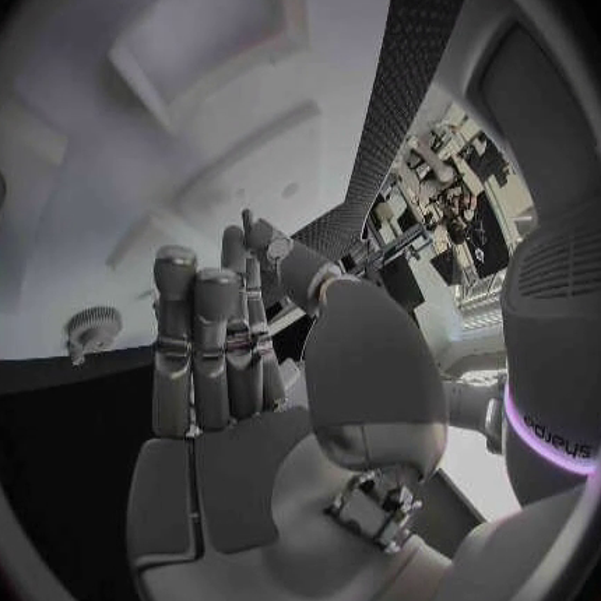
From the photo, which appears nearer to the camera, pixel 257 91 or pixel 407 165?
pixel 257 91

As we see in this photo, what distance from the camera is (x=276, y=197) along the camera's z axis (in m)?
0.161

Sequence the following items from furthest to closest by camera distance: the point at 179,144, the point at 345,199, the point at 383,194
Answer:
the point at 383,194 → the point at 345,199 → the point at 179,144

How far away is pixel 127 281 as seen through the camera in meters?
0.120

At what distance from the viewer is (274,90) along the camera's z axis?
76 mm

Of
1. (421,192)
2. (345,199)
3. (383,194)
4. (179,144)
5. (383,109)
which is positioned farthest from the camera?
(421,192)

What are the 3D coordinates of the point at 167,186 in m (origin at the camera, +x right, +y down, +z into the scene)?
(-0.080, -0.055, 0.086)

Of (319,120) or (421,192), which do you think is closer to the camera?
(319,120)

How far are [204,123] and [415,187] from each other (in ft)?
9.081

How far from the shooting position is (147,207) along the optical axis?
87 millimetres

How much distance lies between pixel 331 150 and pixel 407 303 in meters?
1.212

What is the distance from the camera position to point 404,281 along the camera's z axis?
1.169m

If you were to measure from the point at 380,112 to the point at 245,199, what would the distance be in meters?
0.143

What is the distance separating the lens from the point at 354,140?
0.485 feet

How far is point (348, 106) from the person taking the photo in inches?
4.30

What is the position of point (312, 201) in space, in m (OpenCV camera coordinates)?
(0.015, -0.093, 0.209)

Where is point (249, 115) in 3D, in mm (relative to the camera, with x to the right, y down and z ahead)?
(-27, -83, 82)

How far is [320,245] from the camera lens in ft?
1.259

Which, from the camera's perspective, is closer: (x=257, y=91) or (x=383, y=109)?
(x=257, y=91)

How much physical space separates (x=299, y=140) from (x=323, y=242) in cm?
26.4

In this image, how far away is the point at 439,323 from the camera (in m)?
3.137

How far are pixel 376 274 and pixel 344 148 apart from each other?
1099mm

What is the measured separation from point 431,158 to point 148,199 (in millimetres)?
2635
